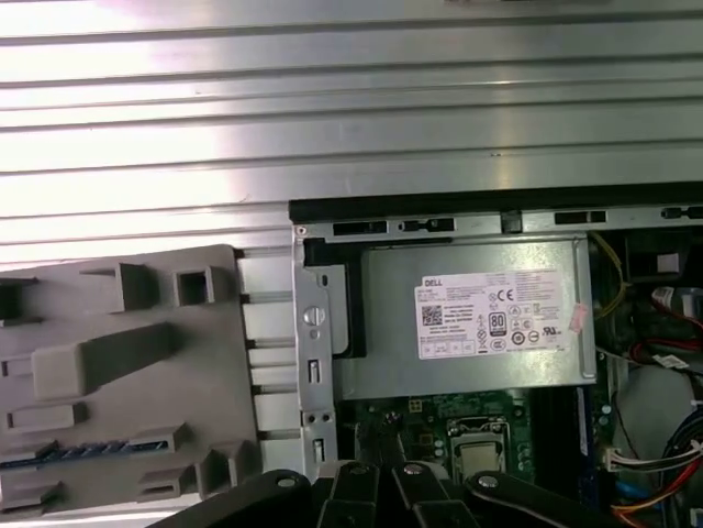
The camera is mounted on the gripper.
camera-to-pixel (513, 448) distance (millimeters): 364
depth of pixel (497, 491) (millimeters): 113
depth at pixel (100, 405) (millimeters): 366
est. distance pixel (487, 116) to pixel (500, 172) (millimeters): 52
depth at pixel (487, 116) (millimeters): 386
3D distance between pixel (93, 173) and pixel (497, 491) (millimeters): 400
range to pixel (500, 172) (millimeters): 385
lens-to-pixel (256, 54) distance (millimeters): 384
